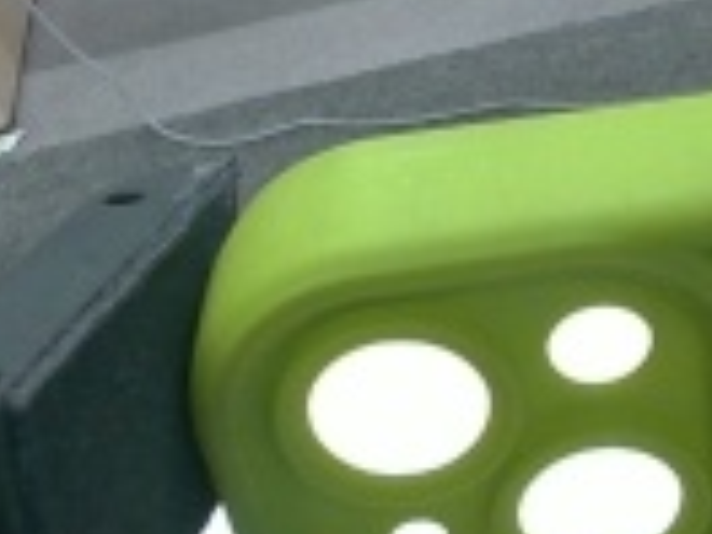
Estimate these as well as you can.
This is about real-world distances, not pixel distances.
Query: Give an estimate of the distance between the spot at (x=606, y=277) and the spot at (x=320, y=353). Round it.
Result: around 2cm
Query: I'm wondering how far the spot at (x=159, y=320) is from the spot at (x=498, y=35). Round it.
Result: around 160cm
Query: The spot at (x=320, y=353) — depth? Round it.
Result: around 7cm
Query: Given the spot at (x=498, y=35) and the spot at (x=245, y=347), return the one farther from the camera.
Result: the spot at (x=498, y=35)
